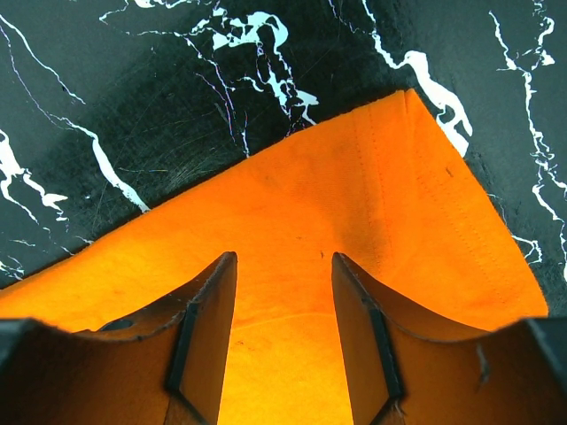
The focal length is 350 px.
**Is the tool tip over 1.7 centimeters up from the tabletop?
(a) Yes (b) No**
a

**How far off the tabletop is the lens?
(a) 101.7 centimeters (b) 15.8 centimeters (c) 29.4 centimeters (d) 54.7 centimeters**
b

